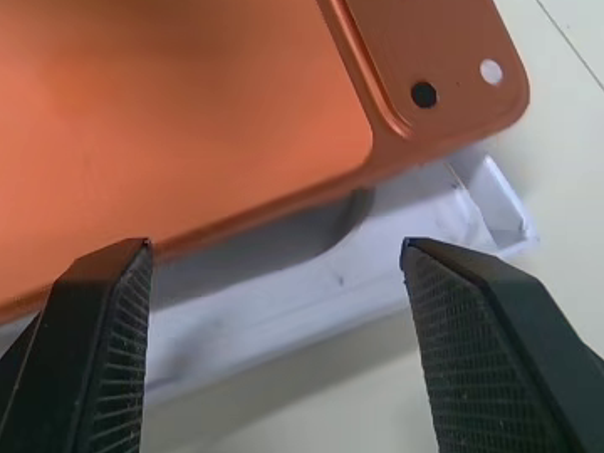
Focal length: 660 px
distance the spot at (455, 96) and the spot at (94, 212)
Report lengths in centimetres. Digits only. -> 9.0
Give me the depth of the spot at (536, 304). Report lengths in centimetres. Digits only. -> 7.6
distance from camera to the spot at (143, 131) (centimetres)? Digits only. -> 12.7
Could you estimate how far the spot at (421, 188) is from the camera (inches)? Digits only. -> 7.2
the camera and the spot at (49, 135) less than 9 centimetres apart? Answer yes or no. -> no
